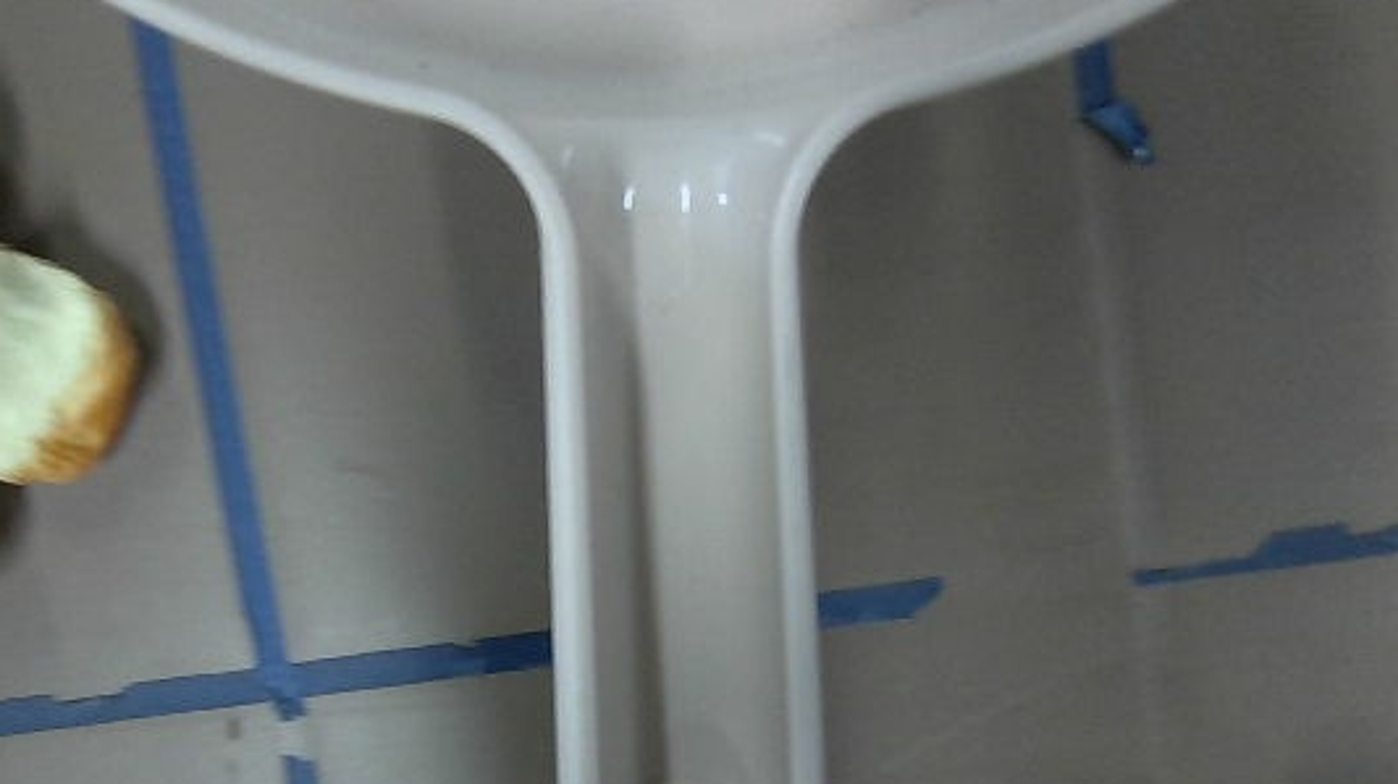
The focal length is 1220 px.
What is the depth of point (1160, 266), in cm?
32.4
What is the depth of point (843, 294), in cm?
32.5
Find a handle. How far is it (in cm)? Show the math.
Position in the image: (680, 515)
Endpoints: (555, 599), (815, 595)
Apparent size = sqrt((815 - 555)**2 + (599 - 595)**2) = 260 px
Physical size ~ 3.1 cm
Distance = focal length * physical size / apparent size = 1220 * 3.1 / 260 = 14.5 cm
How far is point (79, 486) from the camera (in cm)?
33.1
